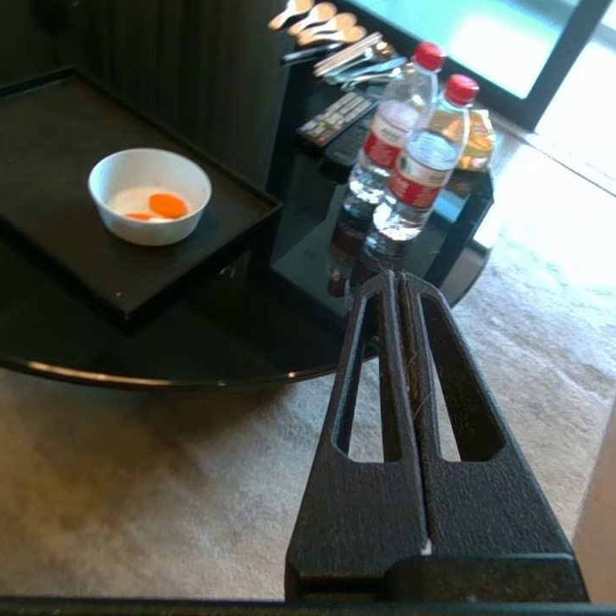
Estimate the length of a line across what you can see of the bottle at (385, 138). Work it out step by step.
Actual size ≈ 22.4 cm
Edges: (346, 208), (438, 47)
Apparent size = √((438 − 346)² + (208 − 47)²) = 185 px
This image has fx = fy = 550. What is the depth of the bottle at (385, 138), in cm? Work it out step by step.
Distance = focal length × actual size / apparent size = 550 × 22.4 / 185 = 66.6 cm
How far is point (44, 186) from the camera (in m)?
0.59
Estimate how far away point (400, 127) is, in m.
0.65
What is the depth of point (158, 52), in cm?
82.8
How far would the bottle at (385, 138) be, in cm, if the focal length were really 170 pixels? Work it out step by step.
Distance = focal length × actual size / apparent size = 170 × 22.4 / 185 = 20.6 cm
